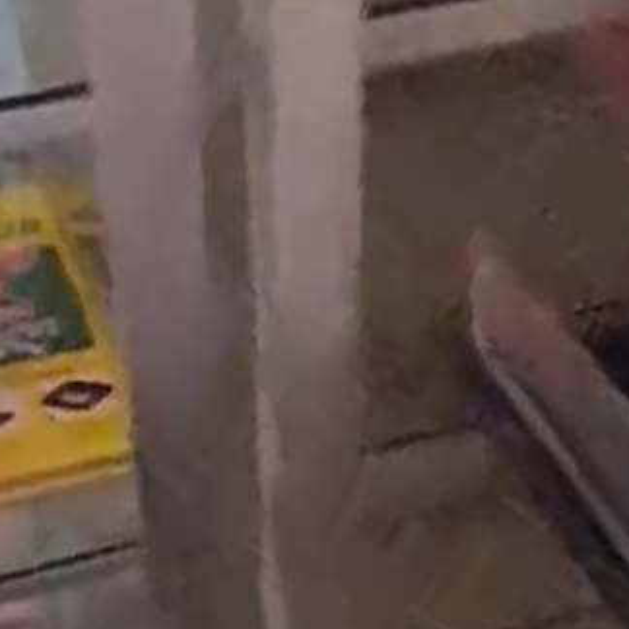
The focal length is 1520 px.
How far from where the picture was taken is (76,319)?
780 millimetres

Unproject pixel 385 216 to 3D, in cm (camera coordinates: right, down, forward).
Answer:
(3.0, -4.1, 64.5)

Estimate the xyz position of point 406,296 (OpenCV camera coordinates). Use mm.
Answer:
(40, -8, 669)

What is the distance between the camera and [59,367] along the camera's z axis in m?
0.76

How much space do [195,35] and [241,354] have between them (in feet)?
0.52

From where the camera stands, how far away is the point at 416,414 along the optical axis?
71.3 centimetres

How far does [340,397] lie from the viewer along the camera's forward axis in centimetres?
69.0

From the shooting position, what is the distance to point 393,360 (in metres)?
0.69

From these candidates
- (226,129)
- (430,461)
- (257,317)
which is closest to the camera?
(226,129)

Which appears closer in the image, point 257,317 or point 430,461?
point 257,317

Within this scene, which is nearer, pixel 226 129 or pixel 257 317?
pixel 226 129

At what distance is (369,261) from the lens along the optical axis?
2.146 feet

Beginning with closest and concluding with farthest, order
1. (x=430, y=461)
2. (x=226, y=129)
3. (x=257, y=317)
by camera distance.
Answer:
(x=226, y=129) < (x=257, y=317) < (x=430, y=461)

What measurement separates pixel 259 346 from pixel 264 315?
1.5cm

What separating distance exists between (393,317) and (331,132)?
0.330 ft

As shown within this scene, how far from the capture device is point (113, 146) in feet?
1.82

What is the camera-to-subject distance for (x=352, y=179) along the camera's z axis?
629 mm

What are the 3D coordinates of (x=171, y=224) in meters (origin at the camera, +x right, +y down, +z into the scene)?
(-0.056, -0.035, 0.592)

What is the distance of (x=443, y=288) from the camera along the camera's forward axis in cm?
67.2

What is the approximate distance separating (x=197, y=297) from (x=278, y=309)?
0.139ft

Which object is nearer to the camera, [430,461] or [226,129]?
[226,129]

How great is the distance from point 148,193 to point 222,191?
33 millimetres

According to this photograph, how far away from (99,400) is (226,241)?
0.492 ft
